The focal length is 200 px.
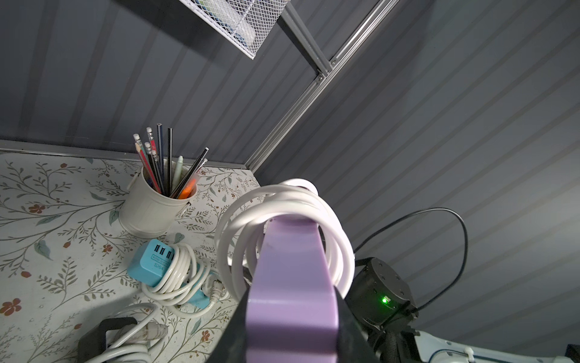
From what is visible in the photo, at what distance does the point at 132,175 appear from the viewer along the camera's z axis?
0.446 m

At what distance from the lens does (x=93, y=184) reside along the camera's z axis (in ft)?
1.246

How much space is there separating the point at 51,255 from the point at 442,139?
826mm

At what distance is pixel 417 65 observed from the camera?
58.5 centimetres

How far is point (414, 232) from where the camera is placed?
586 mm

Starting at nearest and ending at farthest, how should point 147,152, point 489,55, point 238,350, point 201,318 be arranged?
point 238,350 < point 147,152 < point 201,318 < point 489,55

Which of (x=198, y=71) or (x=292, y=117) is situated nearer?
(x=198, y=71)

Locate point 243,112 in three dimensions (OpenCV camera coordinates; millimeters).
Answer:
(-141, -200, 626)

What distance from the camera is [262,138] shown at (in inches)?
31.13

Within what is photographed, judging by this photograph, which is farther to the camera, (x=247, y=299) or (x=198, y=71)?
(x=198, y=71)

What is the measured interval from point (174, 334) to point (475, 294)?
694 millimetres

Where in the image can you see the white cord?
[282,201]

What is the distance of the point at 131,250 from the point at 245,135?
0.461 metres

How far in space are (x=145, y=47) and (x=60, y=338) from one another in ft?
1.382

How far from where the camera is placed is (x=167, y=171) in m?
0.390

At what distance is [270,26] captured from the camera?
342 mm

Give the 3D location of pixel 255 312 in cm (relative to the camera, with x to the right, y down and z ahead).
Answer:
(-1.1, 3.9, 6.4)

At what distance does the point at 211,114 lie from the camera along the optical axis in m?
0.559
